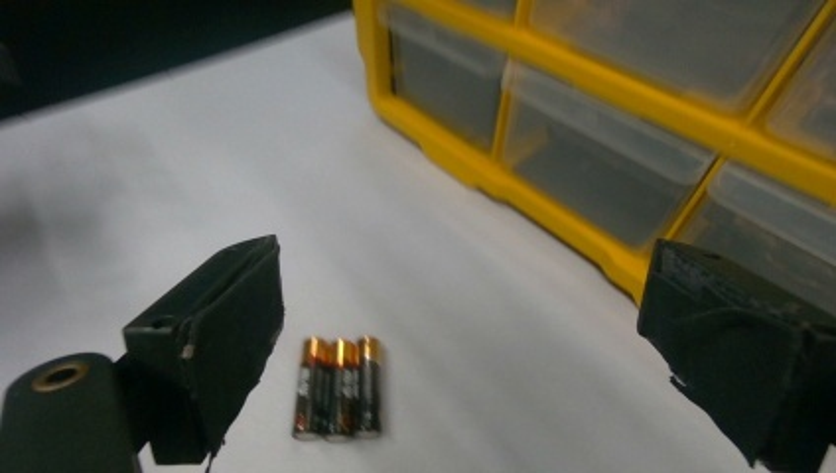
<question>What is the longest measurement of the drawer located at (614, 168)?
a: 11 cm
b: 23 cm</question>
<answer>a</answer>
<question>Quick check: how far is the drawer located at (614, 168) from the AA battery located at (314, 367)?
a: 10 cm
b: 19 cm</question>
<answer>b</answer>
